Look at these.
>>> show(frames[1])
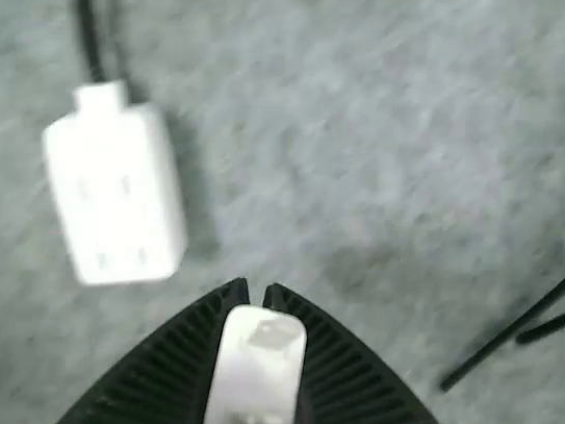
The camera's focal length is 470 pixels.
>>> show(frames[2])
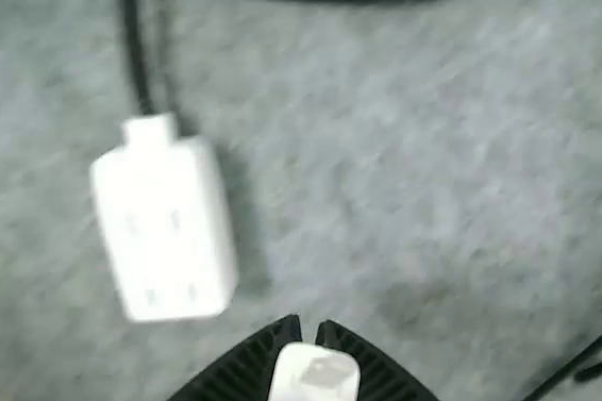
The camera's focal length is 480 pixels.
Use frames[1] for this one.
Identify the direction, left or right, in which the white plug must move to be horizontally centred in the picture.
right
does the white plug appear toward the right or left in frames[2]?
left
